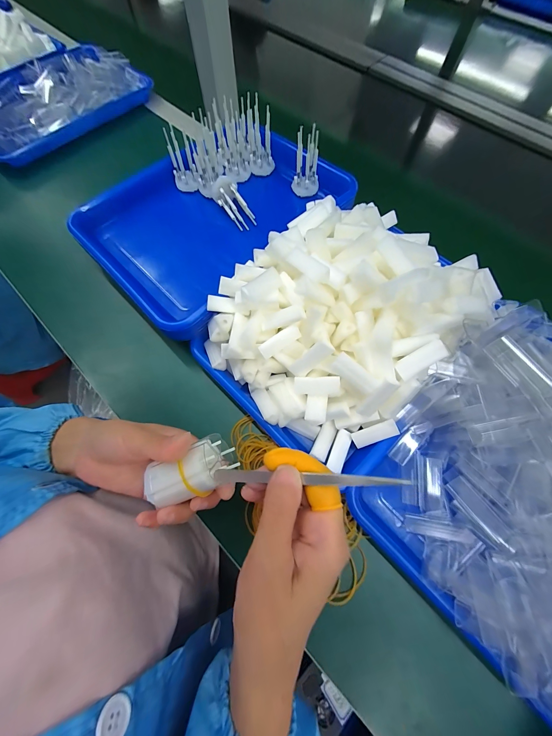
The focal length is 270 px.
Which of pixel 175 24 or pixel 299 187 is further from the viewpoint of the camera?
pixel 175 24

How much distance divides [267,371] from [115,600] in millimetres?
225

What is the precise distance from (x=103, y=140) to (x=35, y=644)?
730 millimetres

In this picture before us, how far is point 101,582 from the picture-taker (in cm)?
19.6

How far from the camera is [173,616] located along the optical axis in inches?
9.28

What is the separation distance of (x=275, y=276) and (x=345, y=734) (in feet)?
2.17

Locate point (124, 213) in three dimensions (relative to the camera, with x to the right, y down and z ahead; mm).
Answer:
(-222, -227, 393)

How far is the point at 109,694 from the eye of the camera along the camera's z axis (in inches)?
6.26

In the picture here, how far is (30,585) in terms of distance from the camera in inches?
6.48

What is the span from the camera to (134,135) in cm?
52.3

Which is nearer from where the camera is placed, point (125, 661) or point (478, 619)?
point (125, 661)

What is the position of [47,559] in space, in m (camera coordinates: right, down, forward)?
(-0.152, 0.128, 0.179)

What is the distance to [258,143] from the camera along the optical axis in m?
0.40

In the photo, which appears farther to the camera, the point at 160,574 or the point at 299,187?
the point at 299,187

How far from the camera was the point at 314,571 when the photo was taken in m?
0.15

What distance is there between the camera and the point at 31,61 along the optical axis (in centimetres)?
53.2

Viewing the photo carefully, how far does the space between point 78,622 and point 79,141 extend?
736 millimetres

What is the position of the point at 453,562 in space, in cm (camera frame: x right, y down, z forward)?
(16.1, 17.6, 24.3)

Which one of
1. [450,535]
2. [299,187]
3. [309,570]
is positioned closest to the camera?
[309,570]

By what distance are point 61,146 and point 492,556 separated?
873 millimetres

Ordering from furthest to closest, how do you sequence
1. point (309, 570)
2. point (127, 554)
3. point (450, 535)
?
1. point (450, 535)
2. point (127, 554)
3. point (309, 570)

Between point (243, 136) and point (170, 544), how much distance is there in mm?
557

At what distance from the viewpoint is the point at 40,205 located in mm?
497
